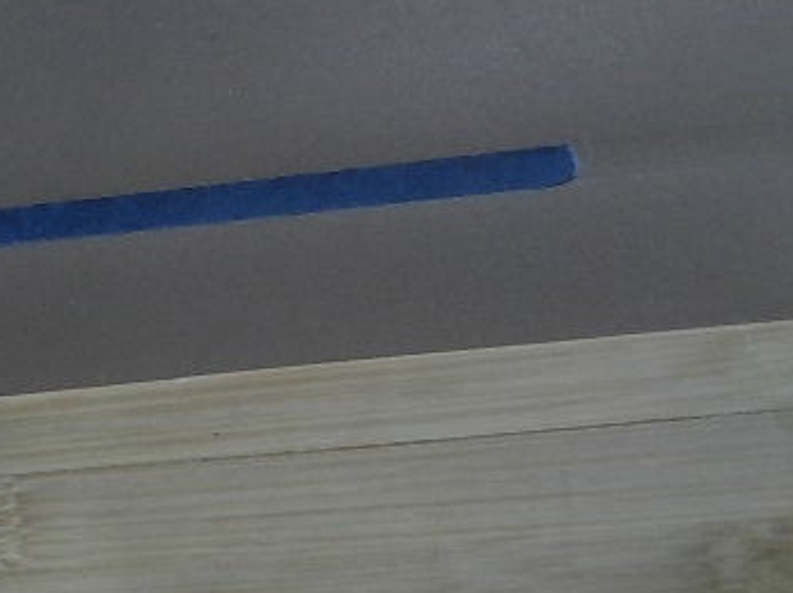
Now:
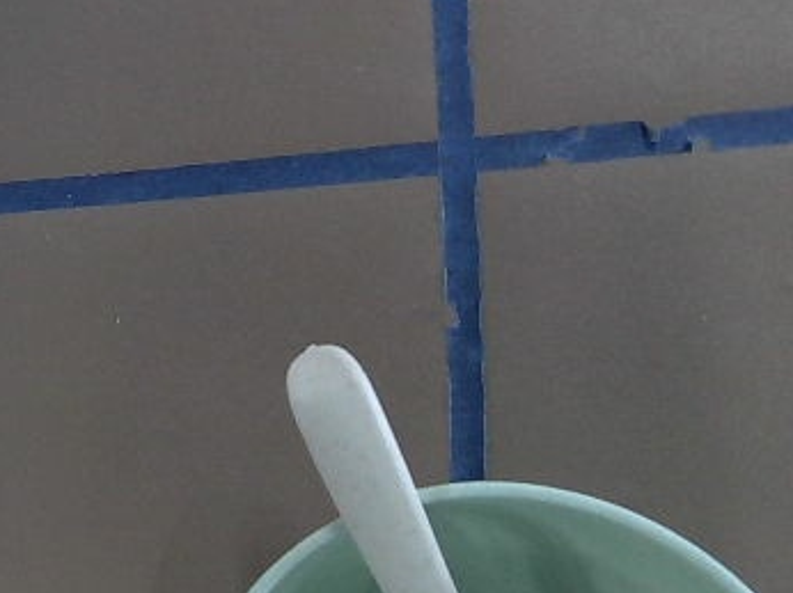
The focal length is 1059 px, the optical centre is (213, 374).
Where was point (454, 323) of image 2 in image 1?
out of view
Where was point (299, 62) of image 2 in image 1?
out of view
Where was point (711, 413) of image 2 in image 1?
out of view
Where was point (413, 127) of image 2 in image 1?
out of view
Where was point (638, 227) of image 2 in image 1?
out of view
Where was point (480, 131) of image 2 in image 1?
out of view
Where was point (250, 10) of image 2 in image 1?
out of view
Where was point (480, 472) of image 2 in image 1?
out of view
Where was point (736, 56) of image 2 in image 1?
out of view
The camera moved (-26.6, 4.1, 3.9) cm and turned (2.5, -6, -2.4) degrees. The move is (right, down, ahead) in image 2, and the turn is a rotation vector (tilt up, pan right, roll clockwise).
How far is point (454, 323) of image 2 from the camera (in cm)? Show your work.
Same point in image 1: out of view, so can't triangulate
Estimated depth ~ 28.7 cm
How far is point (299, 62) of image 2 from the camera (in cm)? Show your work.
Same point in image 1: out of view, so can't triangulate
Estimated depth ~ 30.6 cm
